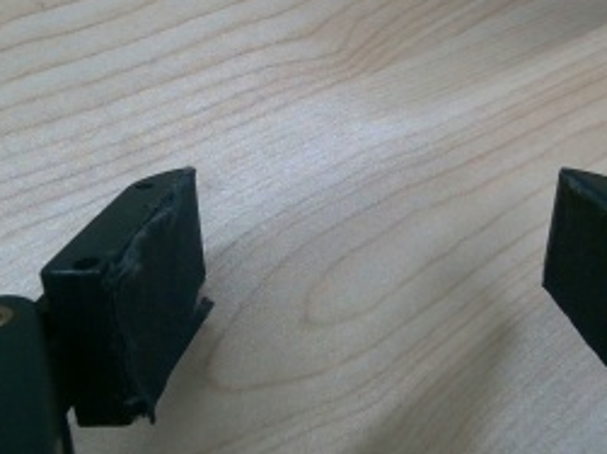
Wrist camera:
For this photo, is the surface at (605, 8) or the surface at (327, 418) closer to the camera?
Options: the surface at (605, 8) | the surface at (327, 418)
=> the surface at (327, 418)
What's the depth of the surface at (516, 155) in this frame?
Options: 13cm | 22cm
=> 13cm
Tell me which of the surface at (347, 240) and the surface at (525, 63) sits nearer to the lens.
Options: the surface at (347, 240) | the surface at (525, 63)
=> the surface at (347, 240)
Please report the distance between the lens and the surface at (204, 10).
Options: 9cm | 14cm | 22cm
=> 14cm
